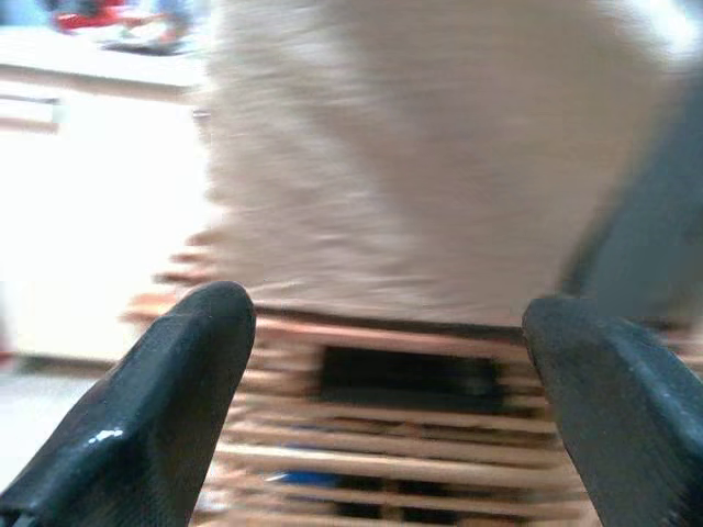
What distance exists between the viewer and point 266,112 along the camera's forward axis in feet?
1.032

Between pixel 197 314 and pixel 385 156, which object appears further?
pixel 385 156

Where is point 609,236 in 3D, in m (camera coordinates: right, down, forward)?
(0.210, -0.022, 0.362)

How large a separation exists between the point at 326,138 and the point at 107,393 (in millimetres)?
280

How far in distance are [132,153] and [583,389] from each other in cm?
98.5

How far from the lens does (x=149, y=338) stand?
0.234ft

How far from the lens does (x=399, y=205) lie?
1.117 ft

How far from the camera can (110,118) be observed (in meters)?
0.870

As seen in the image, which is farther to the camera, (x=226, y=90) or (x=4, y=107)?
(x=4, y=107)

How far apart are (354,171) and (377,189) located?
0.022 metres

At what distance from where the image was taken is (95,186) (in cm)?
92.4

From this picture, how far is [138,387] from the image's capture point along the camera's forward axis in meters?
0.061

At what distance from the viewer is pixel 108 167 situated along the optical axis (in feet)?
2.975

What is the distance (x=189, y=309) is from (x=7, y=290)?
4.052 feet

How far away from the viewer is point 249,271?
38.3cm

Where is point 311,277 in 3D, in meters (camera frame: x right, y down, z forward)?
(-0.036, 0.012, 0.378)

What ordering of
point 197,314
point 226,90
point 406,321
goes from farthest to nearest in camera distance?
point 406,321 → point 226,90 → point 197,314

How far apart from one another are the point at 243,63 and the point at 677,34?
0.939 ft

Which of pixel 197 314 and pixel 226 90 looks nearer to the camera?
pixel 197 314

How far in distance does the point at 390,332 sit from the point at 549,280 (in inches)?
5.76

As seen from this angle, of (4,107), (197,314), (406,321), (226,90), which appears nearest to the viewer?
(197,314)

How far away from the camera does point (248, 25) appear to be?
0.948 ft

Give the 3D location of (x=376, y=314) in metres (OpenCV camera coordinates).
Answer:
(0.020, 0.045, 0.397)
